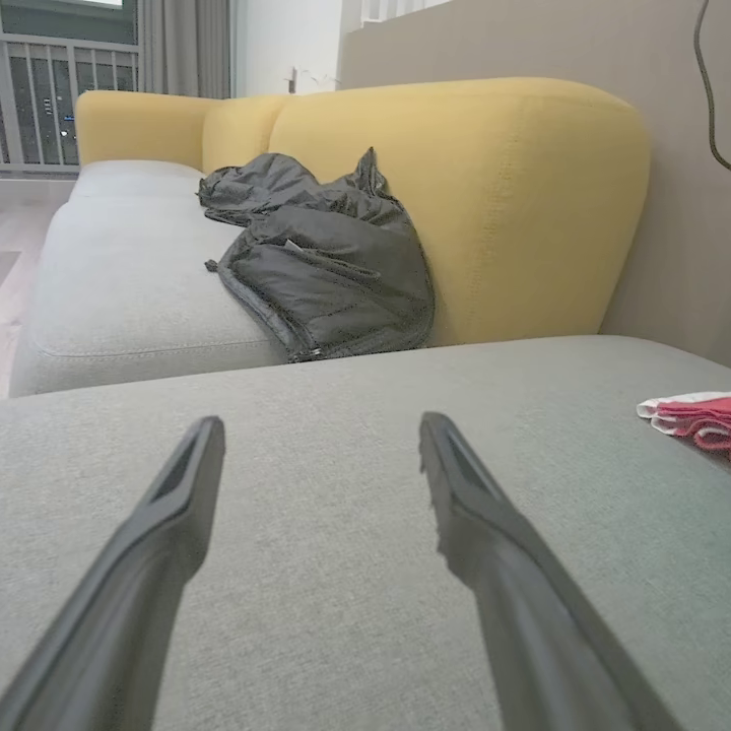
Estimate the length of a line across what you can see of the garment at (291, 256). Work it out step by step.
Real size: about 31.4 cm
Edges: (209, 267), (419, 240)
Size in the image = sqrt((419 - 209)^2 + (267 - 240)^2) = 212 px
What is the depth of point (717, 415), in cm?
36.5
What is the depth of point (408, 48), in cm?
137.6
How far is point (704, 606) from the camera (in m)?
0.254
